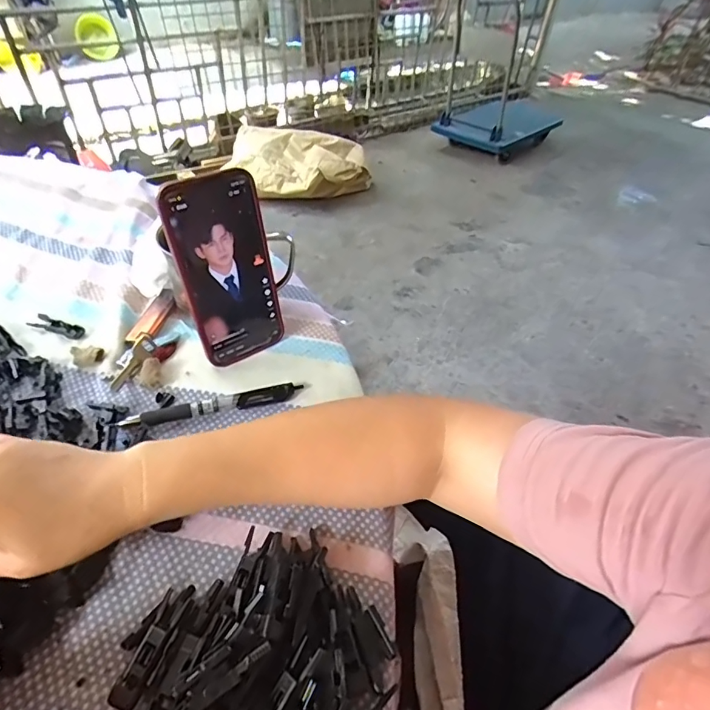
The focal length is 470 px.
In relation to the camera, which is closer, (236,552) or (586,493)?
(586,493)

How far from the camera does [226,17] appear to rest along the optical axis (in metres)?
2.356

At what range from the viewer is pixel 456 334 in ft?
5.592

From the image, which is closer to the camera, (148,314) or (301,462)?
(301,462)

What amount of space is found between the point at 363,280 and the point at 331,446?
167.0 centimetres

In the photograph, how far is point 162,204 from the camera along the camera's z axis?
33.8 cm

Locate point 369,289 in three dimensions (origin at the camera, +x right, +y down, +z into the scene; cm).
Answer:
(6.0, -26.6, 188.4)

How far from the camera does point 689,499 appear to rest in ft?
0.713

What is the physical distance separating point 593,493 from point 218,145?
2.826 meters

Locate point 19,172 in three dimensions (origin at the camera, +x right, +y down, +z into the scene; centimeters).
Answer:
(-48.7, -26.4, 67.5)

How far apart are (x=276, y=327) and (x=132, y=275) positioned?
17.7cm

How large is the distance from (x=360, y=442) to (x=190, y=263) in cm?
19.5

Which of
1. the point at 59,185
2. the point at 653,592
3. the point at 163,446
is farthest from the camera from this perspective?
the point at 59,185

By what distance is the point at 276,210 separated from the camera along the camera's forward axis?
2.243 metres

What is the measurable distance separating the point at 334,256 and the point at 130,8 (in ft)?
4.978

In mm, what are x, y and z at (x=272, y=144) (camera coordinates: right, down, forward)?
(-416, -1067, 2358)

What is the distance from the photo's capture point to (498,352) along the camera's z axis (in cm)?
165.1

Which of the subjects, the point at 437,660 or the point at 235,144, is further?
the point at 235,144

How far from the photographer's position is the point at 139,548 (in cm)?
30.5

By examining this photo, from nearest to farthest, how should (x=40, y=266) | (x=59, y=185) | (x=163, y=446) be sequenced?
(x=163, y=446)
(x=40, y=266)
(x=59, y=185)

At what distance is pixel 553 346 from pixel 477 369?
0.331 metres

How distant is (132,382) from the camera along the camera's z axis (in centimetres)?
40.5

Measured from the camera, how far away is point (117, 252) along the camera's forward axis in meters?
0.522
